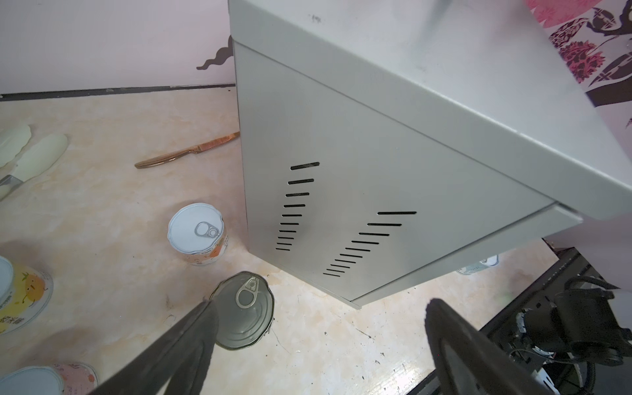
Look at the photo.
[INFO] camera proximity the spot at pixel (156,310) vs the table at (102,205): spot at pixel (156,310)
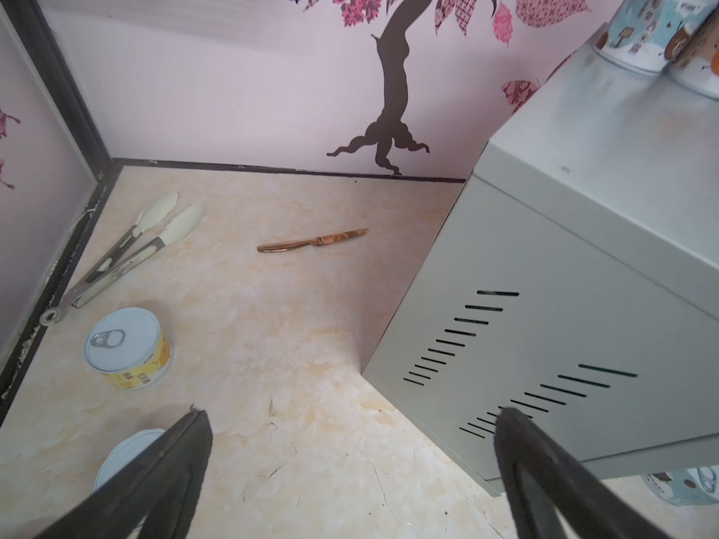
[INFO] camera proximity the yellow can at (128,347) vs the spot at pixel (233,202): yellow can at (128,347)
